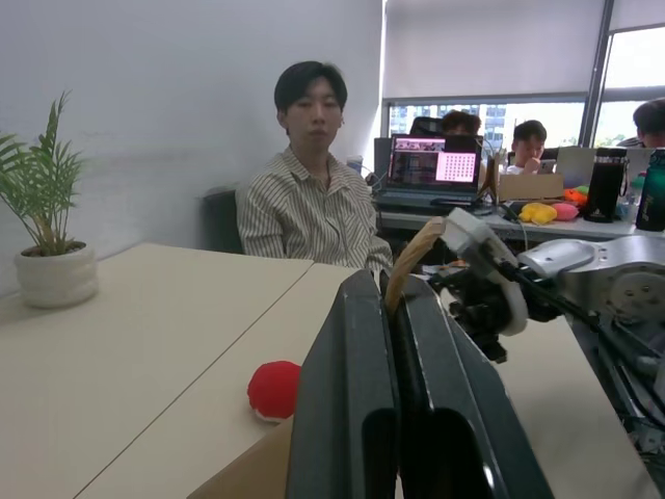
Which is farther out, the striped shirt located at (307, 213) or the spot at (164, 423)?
striped shirt located at (307, 213)
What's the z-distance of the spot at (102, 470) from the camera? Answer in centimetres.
34.0
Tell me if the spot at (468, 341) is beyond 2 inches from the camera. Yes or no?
Yes.
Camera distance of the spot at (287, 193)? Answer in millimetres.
1033
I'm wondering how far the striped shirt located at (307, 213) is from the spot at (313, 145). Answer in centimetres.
17.2
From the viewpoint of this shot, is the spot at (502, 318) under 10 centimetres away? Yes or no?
No.
